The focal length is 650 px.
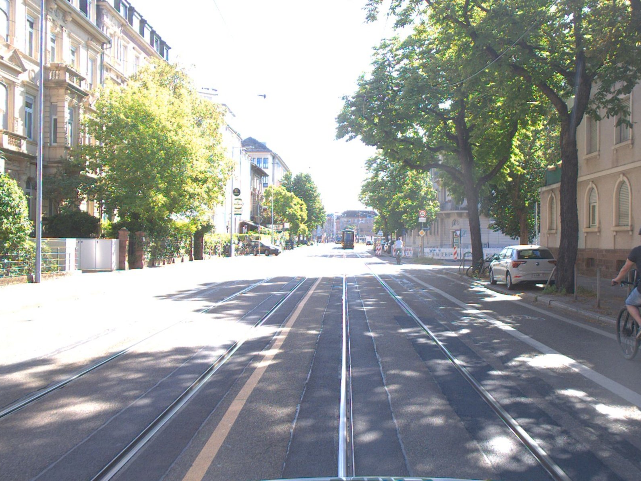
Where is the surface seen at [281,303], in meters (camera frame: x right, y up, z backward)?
(-0.98, -1.52, -16.34)

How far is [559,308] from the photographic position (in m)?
15.9

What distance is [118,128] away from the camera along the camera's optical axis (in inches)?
1248

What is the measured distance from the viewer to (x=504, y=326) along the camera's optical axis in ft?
39.0

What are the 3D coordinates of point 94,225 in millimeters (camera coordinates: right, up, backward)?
(-11513, 729, -33515)

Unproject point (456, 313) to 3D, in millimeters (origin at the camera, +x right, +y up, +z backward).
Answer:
(2976, -1517, -14089)

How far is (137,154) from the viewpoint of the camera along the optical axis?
33715 millimetres

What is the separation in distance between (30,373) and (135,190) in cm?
2493

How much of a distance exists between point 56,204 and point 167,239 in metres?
6.24

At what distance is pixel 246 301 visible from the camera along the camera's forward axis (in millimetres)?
16057

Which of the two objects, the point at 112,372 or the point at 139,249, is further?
the point at 139,249

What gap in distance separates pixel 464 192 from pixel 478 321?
22693mm

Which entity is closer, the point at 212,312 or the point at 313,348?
the point at 313,348

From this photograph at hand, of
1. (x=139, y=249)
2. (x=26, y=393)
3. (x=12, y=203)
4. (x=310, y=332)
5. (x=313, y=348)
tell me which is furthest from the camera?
(x=139, y=249)

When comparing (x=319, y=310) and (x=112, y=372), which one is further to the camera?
(x=319, y=310)

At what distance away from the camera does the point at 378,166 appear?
75015 mm

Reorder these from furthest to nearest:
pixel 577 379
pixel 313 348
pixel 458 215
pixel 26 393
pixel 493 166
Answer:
pixel 458 215 → pixel 493 166 → pixel 313 348 → pixel 577 379 → pixel 26 393

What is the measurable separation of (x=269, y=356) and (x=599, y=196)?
856 inches

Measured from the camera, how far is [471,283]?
83.3ft

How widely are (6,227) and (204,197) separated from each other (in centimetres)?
1927

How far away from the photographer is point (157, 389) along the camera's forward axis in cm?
672

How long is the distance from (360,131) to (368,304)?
58.8ft

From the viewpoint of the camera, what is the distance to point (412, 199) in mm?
52227
